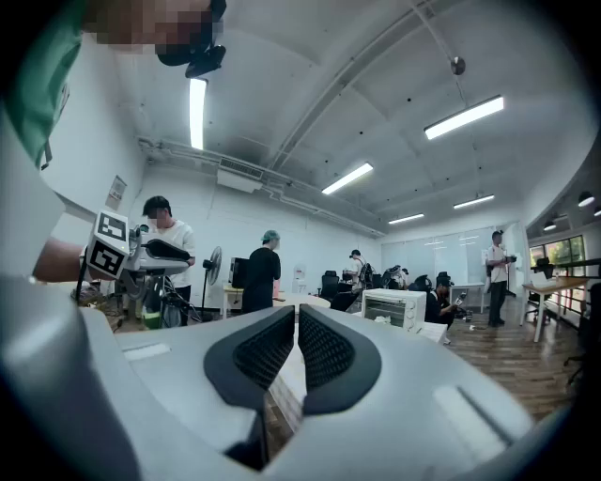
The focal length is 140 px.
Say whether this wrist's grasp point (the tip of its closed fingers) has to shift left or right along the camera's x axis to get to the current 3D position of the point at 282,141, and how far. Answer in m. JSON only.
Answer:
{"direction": "left", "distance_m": 0.255}

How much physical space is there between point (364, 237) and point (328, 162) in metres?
3.465

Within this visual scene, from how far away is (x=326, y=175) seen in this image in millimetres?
3674

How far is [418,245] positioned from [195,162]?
725.3 cm

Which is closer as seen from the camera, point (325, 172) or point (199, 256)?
point (199, 256)

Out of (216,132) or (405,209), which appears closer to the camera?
(216,132)

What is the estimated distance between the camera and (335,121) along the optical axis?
2108mm

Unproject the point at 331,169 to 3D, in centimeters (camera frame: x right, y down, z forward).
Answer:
(94.7, -172.3, 343.8)

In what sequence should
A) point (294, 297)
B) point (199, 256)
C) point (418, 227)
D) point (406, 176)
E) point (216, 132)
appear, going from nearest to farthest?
point (294, 297)
point (216, 132)
point (199, 256)
point (406, 176)
point (418, 227)

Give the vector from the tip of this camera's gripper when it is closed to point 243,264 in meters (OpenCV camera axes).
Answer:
(-0.840, 0.416, 2.113)

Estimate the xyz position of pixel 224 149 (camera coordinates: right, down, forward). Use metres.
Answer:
(-1.583, -1.929, 2.713)

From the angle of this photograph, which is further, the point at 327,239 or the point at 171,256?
the point at 327,239

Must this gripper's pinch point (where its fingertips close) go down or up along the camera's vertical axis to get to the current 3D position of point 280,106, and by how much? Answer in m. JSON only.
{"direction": "up", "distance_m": 2.105}

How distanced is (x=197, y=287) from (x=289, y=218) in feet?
9.447

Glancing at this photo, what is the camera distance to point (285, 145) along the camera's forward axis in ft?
7.881

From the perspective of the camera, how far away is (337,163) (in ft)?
10.535

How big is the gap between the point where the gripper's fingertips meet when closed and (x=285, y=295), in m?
2.130

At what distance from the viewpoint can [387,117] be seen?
5.925 feet

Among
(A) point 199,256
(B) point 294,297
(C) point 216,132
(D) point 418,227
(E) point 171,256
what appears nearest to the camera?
(E) point 171,256

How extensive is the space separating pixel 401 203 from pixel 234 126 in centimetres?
539.5

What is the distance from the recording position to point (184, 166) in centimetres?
276.7

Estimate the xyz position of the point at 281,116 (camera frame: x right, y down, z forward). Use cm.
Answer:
(-23.8, -198.9, 196.3)

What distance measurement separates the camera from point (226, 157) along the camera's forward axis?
230.2 centimetres

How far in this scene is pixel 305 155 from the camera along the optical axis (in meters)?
3.023

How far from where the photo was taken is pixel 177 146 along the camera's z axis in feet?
7.367

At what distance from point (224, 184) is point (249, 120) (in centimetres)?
154.3

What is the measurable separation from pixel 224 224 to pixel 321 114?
297.2cm
